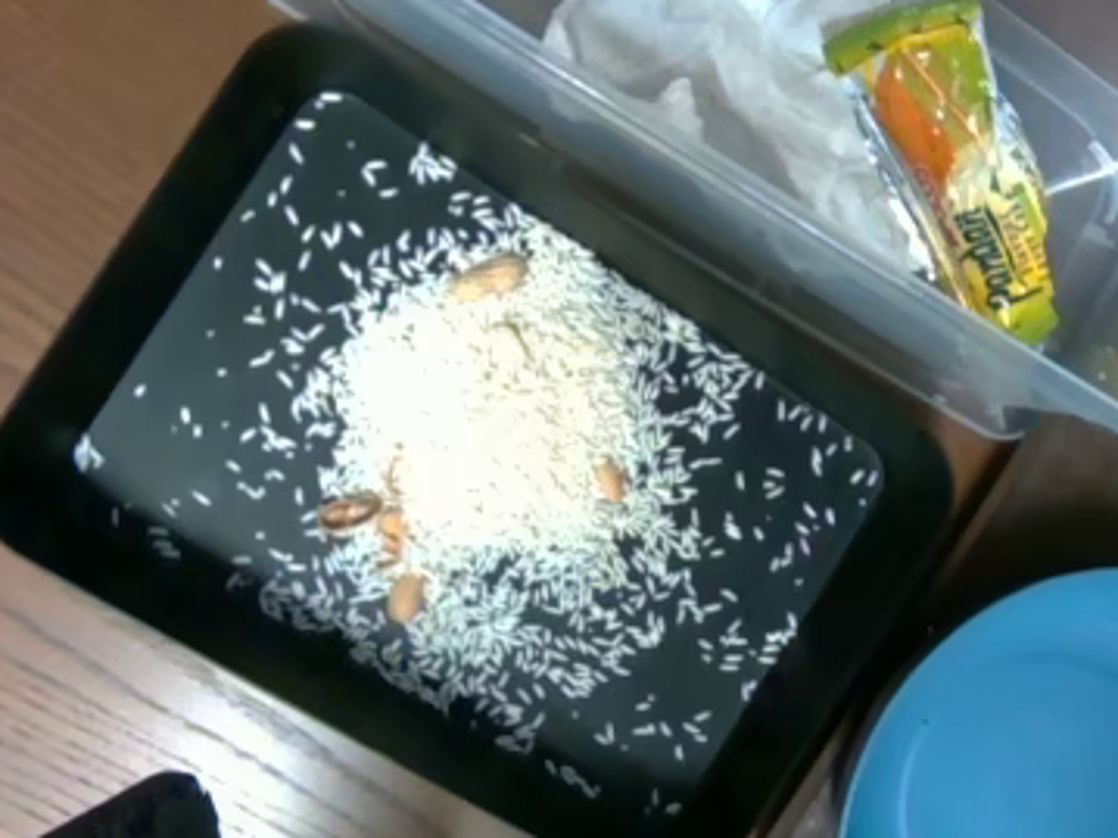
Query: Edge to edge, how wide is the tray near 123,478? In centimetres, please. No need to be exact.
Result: 21
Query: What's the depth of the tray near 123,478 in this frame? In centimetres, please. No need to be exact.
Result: 34
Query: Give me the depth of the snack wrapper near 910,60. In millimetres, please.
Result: 329
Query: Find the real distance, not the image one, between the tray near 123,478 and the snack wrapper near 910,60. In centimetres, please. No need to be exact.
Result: 30
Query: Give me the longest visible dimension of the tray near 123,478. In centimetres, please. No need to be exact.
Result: 30
